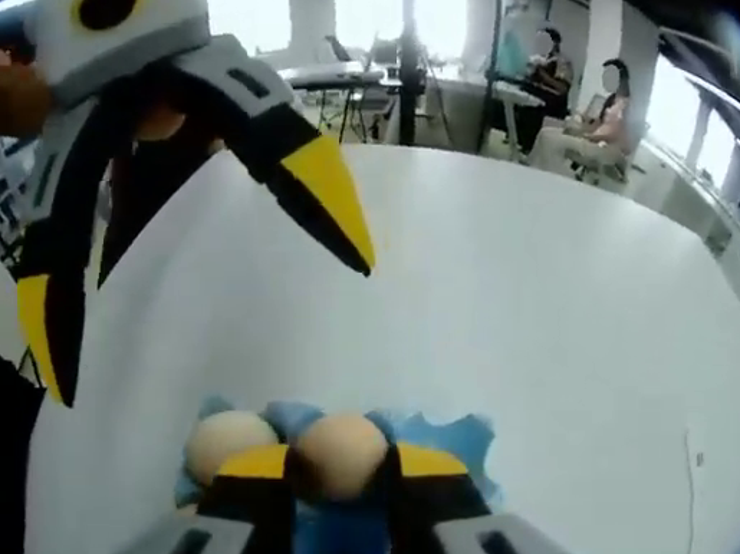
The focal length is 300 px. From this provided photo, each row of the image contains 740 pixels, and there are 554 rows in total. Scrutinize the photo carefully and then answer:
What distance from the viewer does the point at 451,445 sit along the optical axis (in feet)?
0.41

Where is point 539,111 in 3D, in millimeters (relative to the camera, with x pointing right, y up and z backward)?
(1222, 1199, -1671)

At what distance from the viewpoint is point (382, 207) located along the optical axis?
12.28 inches

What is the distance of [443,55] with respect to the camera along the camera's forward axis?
7.713 feet

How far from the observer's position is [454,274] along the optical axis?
9.50 inches

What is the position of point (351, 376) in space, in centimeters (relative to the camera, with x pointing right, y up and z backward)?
(-1.1, -6.0, -17.4)

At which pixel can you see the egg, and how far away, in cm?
(339,454), 9.5 cm

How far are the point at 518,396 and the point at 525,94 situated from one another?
75.66 inches

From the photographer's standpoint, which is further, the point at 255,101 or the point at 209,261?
the point at 209,261

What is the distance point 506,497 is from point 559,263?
0.750ft

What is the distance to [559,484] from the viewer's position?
121 millimetres

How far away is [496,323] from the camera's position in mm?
207

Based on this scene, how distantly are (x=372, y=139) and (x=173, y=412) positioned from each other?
6.821ft

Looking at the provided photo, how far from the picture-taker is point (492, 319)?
0.689 ft

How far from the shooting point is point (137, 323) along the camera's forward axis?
0.19m

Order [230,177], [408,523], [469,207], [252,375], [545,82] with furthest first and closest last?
[545,82] → [230,177] → [469,207] → [252,375] → [408,523]

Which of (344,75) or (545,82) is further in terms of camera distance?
(545,82)

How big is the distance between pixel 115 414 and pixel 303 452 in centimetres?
15.3
